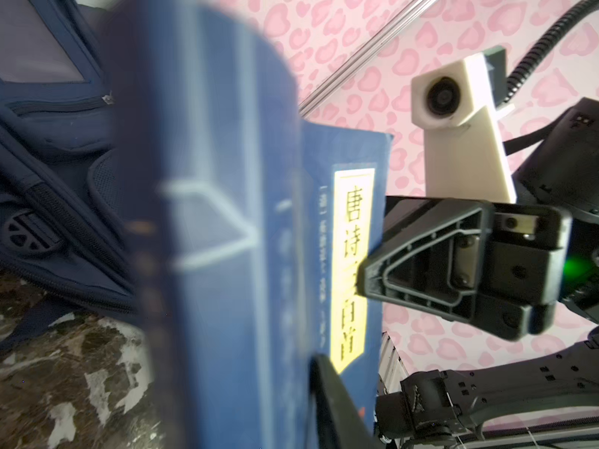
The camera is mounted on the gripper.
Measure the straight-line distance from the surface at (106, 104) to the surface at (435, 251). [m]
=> ~0.316 m.
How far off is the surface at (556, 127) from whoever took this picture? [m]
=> ~0.188 m.
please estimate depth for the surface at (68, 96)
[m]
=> ~0.212 m.
